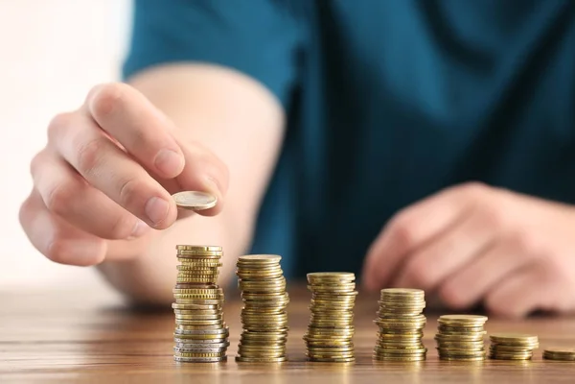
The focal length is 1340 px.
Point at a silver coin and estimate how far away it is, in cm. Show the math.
Position in the image: (202, 331)
Opposite edges: (173, 331), (228, 331)
Size in the image = 228 - 173 = 55 px
Physical size ≈ 2.5 cm
Depth = focal length * physical size / size in the image = 1340 * 2.5 / 55 = 60.9 cm
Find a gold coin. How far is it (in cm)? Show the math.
Position in the image: (400, 358)
Opposite edges: (373, 358), (425, 358)
Size in the image = 425 - 373 = 52 px
Physical size ≈ 2.4 cm
Depth = focal length * physical size / size in the image = 1340 * 2.4 / 52 = 61.8 cm
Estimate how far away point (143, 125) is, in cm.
65.8
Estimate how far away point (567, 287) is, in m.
0.856
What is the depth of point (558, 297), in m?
0.852
